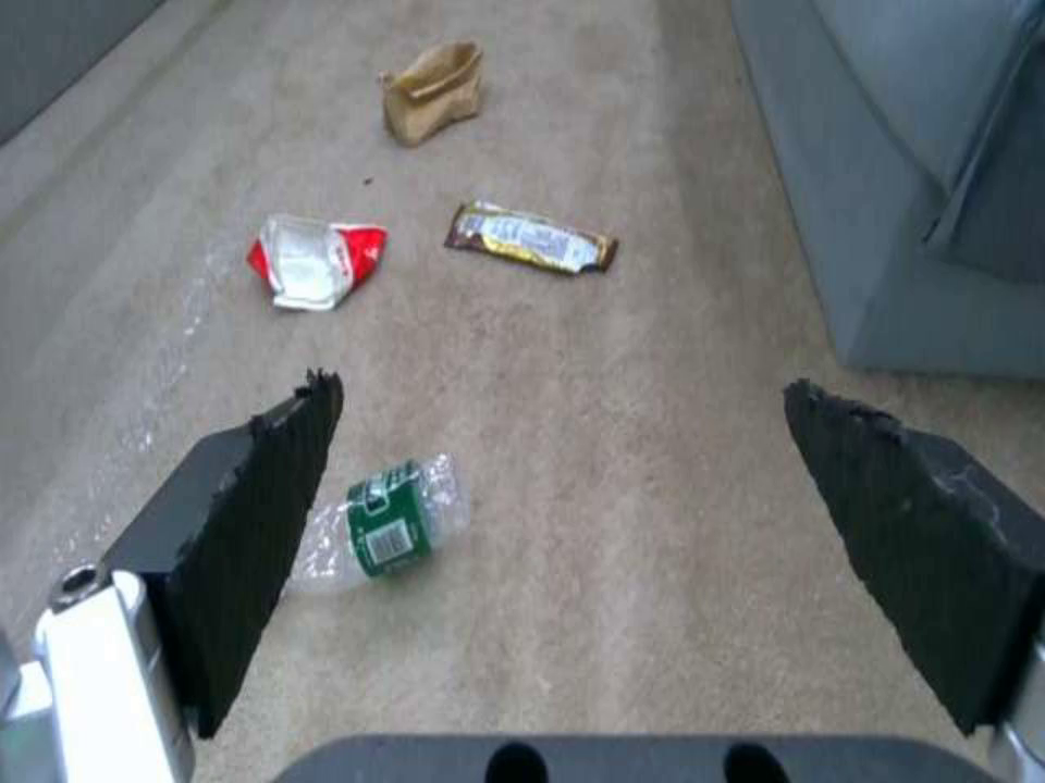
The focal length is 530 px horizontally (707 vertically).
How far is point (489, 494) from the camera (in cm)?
47.6
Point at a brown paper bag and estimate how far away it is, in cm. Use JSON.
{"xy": [432, 88], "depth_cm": 80.3}
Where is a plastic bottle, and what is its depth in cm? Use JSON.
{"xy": [381, 521], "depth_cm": 39.7}
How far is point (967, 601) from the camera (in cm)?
7.8
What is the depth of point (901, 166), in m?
0.409
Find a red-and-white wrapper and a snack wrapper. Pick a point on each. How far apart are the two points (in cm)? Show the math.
Red-and-white wrapper: pixel (315, 258), depth ≈ 61.7 cm
Snack wrapper: pixel (530, 236), depth ≈ 64.5 cm
Difference in the image plane ≈ 25.3 cm
Depth difference = 64.5 - 61.7 = 2.8 cm
Total distance = sqrt(difference in the image plane^2 + depth difference^2) = sqrt(25.3^2 + 2.8^2) = 25.5 cm
